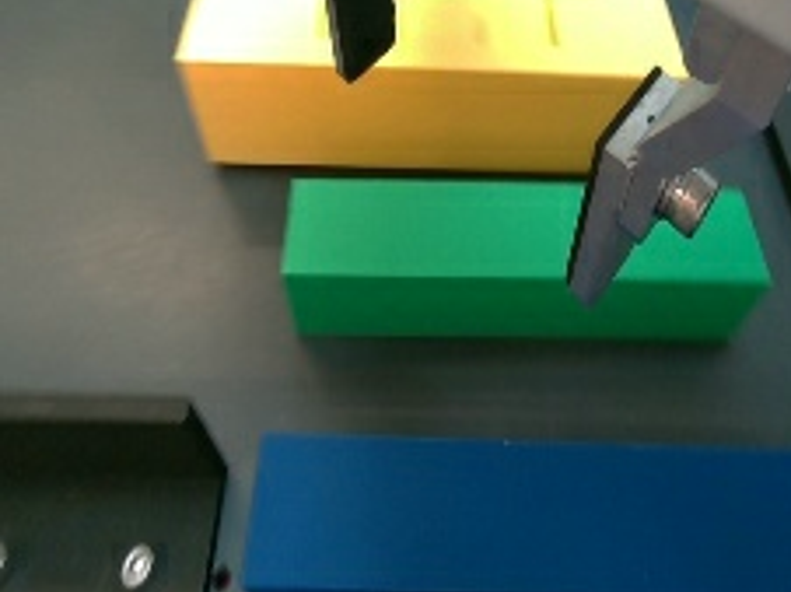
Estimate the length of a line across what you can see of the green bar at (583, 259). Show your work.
True size ~ 19.6 cm
Opposite edges: (285, 256), (761, 262)
Apparent size = sqrt((761 - 285)**2 + (262 - 256)**2) = 476 px
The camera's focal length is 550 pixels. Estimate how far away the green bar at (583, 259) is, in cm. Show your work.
Distance from the camera = focal length * true size / apparent size = 550 * 19.6 / 476 = 22.6 cm
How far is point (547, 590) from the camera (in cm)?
16.7
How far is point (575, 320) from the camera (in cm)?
23.8
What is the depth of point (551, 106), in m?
0.257
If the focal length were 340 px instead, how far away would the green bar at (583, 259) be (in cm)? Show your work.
Distance from the camera = focal length * true size / apparent size = 340 * 19.6 / 476 = 14.0 cm
